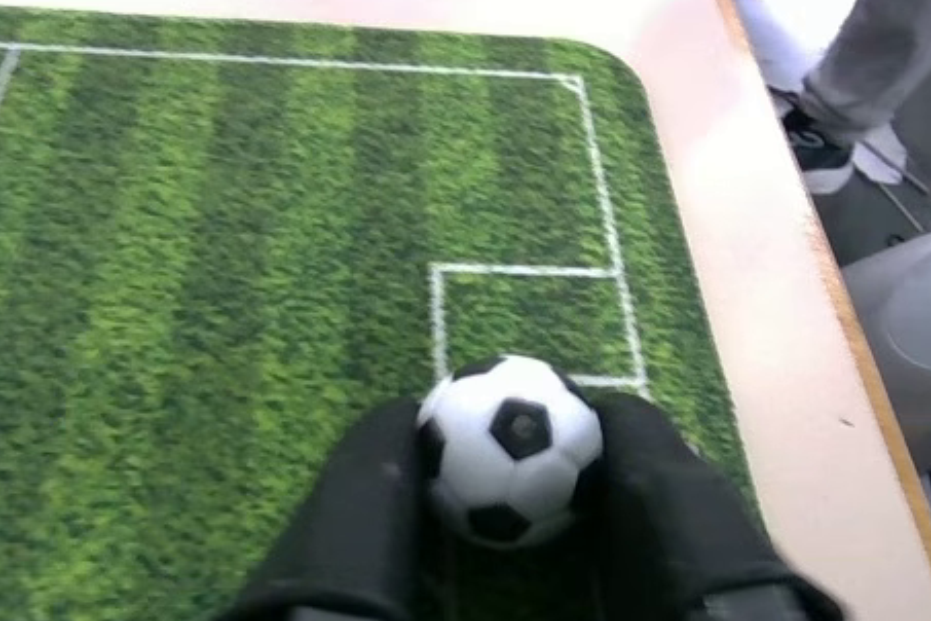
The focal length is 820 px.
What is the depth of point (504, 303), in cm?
12.4
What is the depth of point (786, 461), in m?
0.113
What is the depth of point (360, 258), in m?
0.127
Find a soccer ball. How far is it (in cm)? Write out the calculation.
Pixel: (510, 432)
Edges: (497, 359), (528, 545)
Size in the image = √((528 − 497)² + (545 − 359)²) = 189 px
Physical size ≈ 2.1 cm
Distance = focal length × physical size / size in the image = 820 × 2.1 / 189 = 9.1 cm
